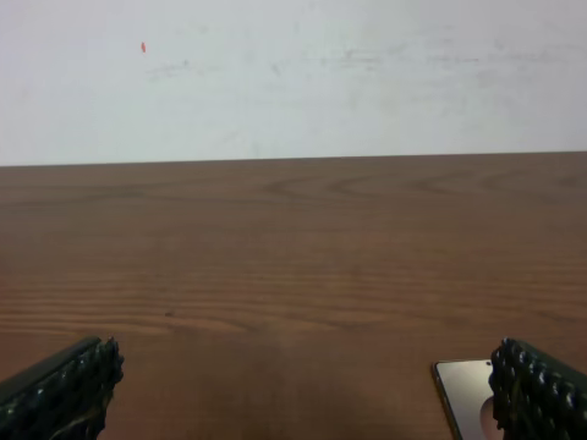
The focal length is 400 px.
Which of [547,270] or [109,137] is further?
[109,137]

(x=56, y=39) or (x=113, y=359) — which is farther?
(x=56, y=39)

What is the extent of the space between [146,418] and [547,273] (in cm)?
36.0

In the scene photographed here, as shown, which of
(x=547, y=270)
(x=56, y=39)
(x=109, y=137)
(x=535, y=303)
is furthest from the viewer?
(x=109, y=137)

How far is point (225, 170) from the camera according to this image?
592mm

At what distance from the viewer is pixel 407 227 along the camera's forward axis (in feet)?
1.442

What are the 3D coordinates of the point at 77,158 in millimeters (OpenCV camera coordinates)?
(-335, -96, 625)

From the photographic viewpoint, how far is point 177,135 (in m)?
0.600

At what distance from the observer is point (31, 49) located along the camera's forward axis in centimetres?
54.9

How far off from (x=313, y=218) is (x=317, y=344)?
0.610 feet

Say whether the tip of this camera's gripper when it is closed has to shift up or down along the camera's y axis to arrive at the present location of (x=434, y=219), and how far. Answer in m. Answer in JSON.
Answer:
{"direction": "up", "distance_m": 0.035}

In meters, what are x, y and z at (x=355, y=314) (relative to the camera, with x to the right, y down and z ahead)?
(0.052, 0.079, 0.332)

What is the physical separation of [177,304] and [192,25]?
0.375 meters

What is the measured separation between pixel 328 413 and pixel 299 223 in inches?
9.31

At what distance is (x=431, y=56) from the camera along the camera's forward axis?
21.24 inches

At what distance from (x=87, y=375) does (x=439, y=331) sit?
0.282 metres

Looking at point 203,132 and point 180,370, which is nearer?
point 180,370

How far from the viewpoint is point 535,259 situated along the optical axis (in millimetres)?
383

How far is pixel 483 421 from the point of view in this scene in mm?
246

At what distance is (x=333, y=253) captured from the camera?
0.405m

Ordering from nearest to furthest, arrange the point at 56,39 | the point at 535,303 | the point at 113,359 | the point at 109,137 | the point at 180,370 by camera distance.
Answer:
the point at 113,359 → the point at 180,370 → the point at 535,303 → the point at 56,39 → the point at 109,137

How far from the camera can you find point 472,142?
0.602 m

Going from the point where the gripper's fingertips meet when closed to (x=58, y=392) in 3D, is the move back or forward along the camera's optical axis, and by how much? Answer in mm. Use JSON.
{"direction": "back", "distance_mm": 17}

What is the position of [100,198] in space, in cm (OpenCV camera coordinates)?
(-25.4, -2.8, 53.0)

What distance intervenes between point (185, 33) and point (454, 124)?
0.403 meters

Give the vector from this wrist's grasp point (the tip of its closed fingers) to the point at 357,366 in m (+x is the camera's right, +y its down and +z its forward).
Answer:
(0.045, 0.073, 0.193)

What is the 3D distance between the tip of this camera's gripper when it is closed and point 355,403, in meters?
0.194
